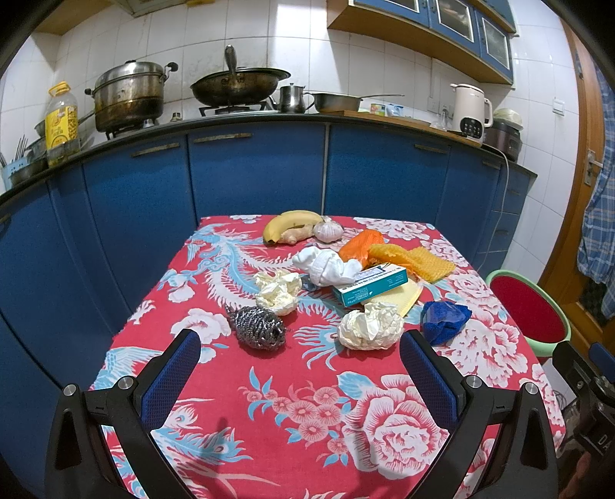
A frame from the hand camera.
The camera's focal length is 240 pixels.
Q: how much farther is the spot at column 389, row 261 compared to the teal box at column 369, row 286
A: 48 mm
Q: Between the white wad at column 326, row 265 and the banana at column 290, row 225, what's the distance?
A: 201 mm
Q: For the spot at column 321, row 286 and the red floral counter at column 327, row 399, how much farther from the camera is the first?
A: 140 mm
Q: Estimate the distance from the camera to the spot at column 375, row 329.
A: 210 mm
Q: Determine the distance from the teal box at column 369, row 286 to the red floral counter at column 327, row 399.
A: 138 mm
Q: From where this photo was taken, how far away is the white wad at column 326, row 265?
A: 287 mm
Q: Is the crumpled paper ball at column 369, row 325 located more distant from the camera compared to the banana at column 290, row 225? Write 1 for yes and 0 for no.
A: 0
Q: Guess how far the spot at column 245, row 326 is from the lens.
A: 222 mm
